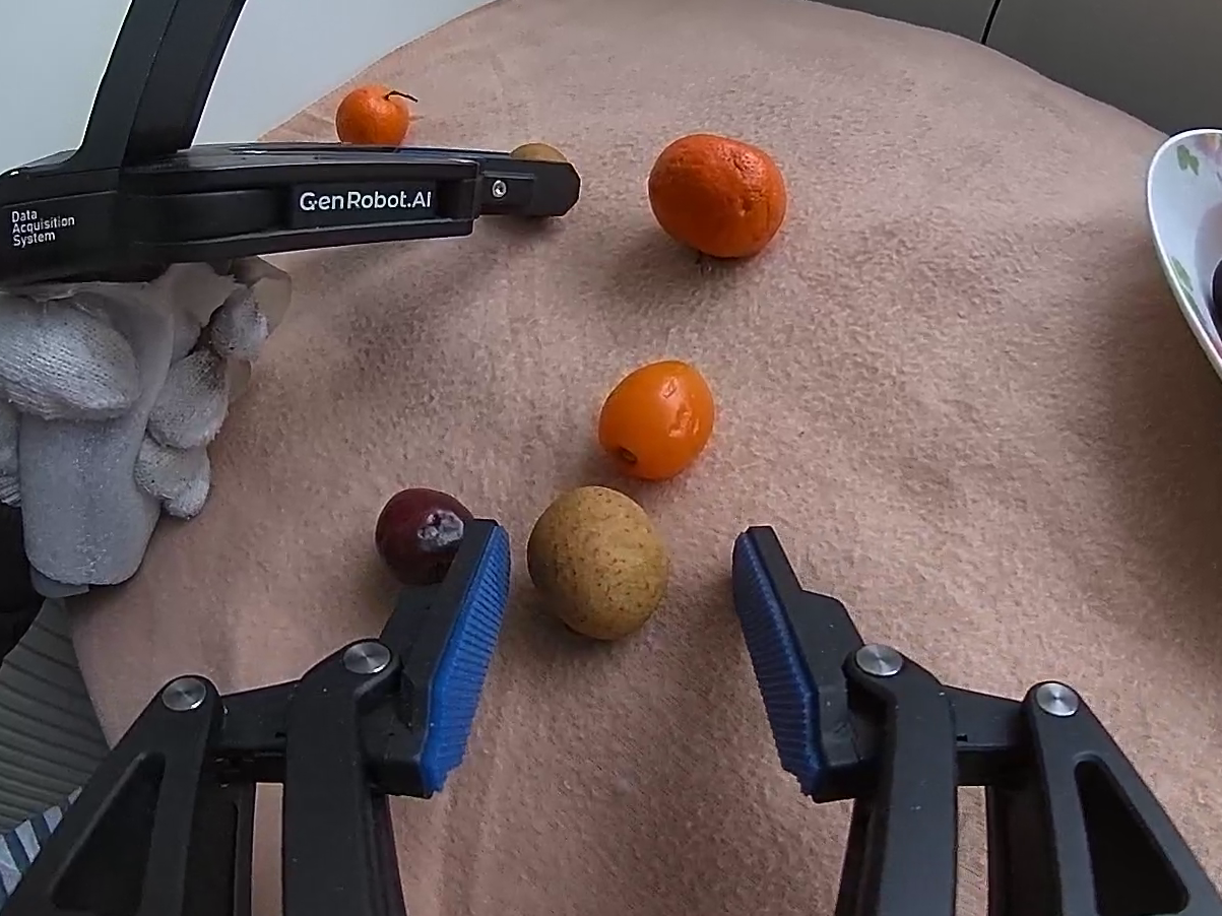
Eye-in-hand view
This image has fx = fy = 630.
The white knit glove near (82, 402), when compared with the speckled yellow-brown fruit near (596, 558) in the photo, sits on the left.
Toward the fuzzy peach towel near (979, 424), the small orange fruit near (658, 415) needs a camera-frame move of 8 cm to the right, 0 cm down and 0 cm forward.
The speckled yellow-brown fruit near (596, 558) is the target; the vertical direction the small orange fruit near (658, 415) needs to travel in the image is down.
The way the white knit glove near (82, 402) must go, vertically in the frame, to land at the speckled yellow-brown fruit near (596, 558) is down.
